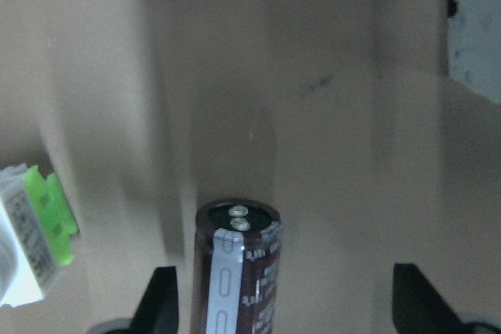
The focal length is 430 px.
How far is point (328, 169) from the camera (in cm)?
15.8
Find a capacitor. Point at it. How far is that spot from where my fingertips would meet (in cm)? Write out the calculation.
Where the fingertips would meet: at (282, 282), depth ≈ 16.0 cm
Capacitor: at (239, 232), depth ≈ 13.6 cm
Ahead = object depth - fingertip depth = 13.6 - 16.0 = -2.4 cm
Right of the fingertips ≈ -1.5 cm
Down from the fingertips ≈ -2.5 cm
Total distance = sqrt(ahead^2 + right^2 + down^2) = sqrt((-2.4)^2 + (-1.5)^2 + (-2.5)^2) = 3.8 cm
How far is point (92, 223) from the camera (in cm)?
16.3
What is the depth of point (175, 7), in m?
0.143
